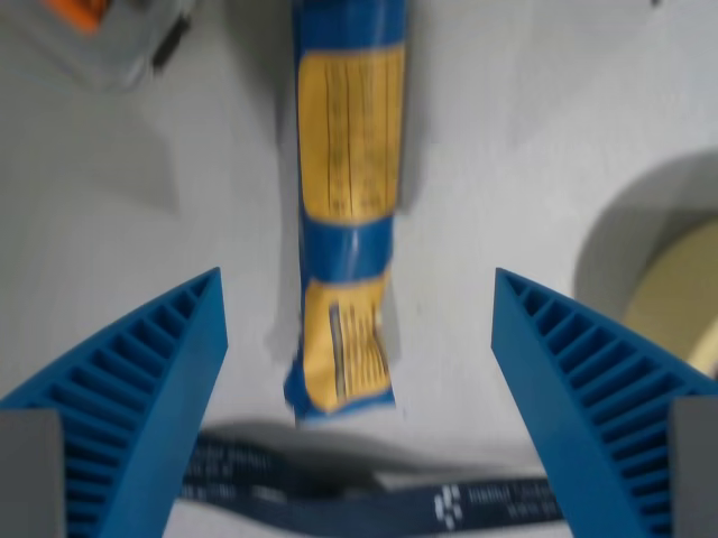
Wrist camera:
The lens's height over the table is 23.6 centimetres.
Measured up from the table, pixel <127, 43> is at 2.3 centimetres.
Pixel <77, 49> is 2.6 centimetres above the table.
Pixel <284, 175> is 0.0 centimetres above the table.
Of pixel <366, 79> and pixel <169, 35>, pixel <169, 35> is lower.
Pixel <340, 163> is 3.5 centimetres above the table.
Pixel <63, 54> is 2.6 centimetres above the table.
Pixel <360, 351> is 3.0 centimetres above the table.
